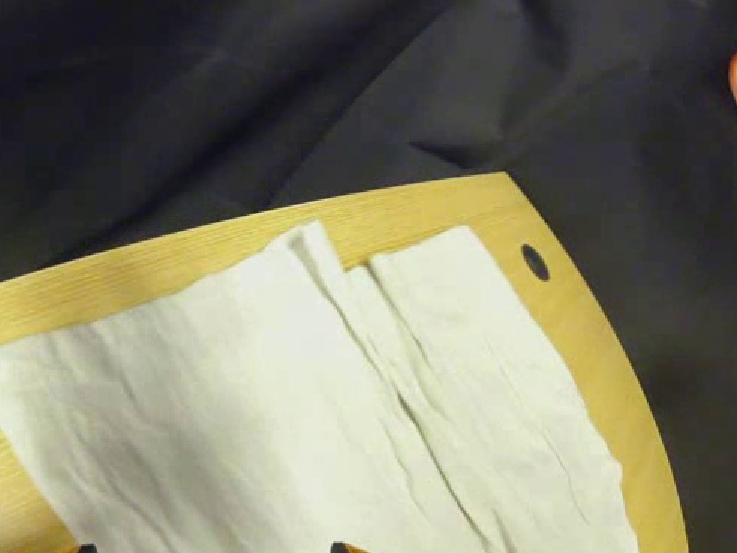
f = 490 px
Question: Can you tell how far the white trousers near column 292, row 436 is from the camera? Round it.
Answer: around 26 cm

Question: Can you tell how far the spot at pixel column 547, row 414 is from the camera? Round it.
Answer: around 44 cm

Question: Can you tell how far the spot at pixel column 62, row 189 is from the camera? Round it.
Answer: around 59 cm

Question: Can you tell how far the spot at pixel column 429, row 209 is from the camera? Round it.
Answer: around 52 cm

Question: Can you tell how far the spot at pixel column 108, row 258 is from the camera? Round it.
Answer: around 26 cm

Question: Can you tell how far the spot at pixel column 144, row 315 is from the camera? Round it.
Answer: around 25 cm

